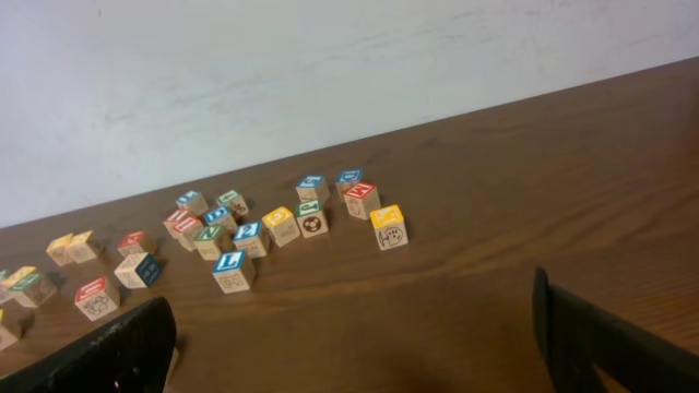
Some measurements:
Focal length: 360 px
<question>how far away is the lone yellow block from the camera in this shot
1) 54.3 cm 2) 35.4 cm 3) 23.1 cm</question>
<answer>2</answer>
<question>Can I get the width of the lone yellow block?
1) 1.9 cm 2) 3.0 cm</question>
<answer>2</answer>
